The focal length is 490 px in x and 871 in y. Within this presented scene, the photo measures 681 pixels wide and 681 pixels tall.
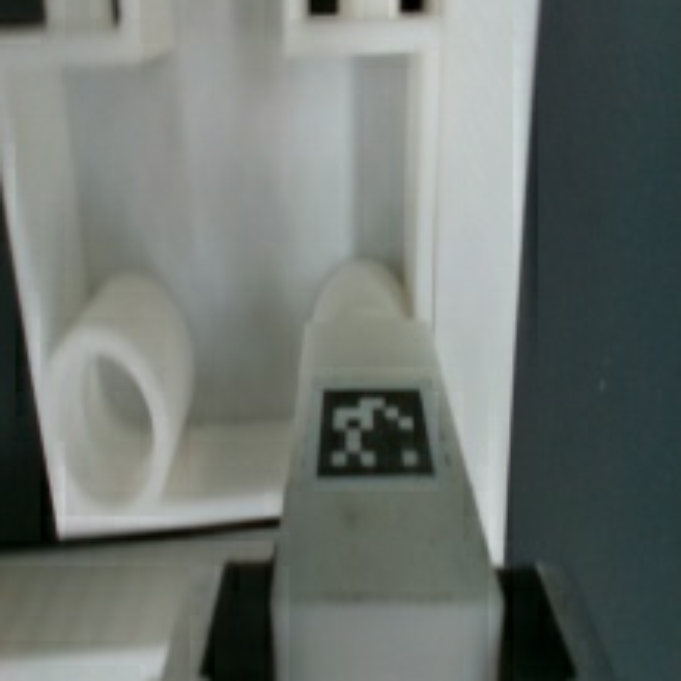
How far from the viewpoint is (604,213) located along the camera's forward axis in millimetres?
148

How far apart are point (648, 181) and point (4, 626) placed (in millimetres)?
210

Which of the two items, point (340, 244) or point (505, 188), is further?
point (340, 244)

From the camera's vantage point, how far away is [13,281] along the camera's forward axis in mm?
149

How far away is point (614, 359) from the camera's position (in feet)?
0.521

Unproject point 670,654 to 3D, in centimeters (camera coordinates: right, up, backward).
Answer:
(12.5, -6.7, -18.5)

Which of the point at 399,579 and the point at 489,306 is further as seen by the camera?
the point at 489,306

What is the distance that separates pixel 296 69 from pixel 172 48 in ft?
0.111

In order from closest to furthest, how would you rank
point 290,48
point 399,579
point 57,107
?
point 399,579 → point 290,48 → point 57,107

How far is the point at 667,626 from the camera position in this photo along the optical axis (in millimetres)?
183

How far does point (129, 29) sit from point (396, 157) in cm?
7.2

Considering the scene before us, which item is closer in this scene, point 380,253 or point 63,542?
point 380,253

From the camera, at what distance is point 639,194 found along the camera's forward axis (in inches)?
5.81

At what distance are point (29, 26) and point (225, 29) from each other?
53mm

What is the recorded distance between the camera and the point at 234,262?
0.148 metres

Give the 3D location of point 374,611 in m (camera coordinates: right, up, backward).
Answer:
(0.004, -0.019, -0.063)

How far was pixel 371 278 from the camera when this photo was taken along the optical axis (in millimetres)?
140

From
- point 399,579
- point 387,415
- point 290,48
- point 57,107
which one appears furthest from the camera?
point 57,107

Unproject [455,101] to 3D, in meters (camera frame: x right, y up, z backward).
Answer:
(0.026, 0.031, -0.112)

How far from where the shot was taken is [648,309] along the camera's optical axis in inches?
6.12

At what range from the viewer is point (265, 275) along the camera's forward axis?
0.149m

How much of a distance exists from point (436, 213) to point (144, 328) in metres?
0.080

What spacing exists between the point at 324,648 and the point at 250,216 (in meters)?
0.095
